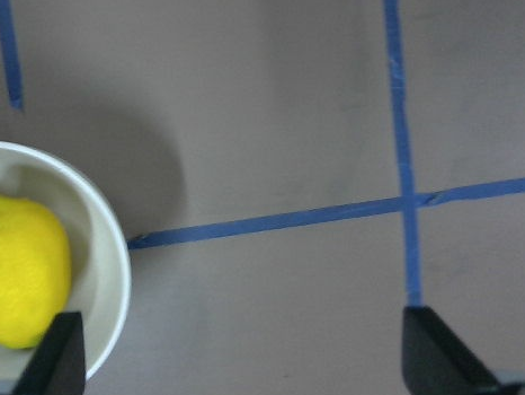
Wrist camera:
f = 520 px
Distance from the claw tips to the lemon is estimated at 17.2 centimeters.
